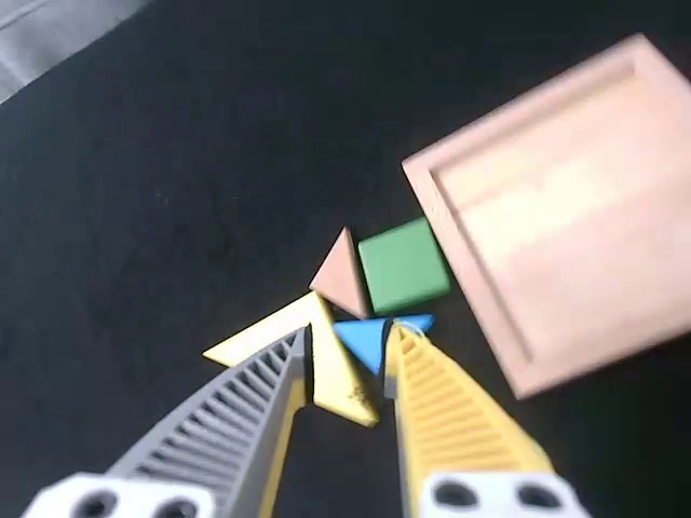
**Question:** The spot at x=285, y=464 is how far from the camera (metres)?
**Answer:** About 0.232 m from the camera.

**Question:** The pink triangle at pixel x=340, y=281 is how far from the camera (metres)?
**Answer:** About 0.243 m from the camera.

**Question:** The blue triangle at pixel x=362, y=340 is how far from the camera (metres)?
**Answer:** About 0.228 m from the camera.

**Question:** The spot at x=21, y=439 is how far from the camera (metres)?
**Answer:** About 0.309 m from the camera.

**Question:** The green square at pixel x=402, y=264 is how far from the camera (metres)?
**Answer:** About 0.230 m from the camera.

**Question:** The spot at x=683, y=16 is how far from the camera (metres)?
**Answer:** About 0.216 m from the camera.

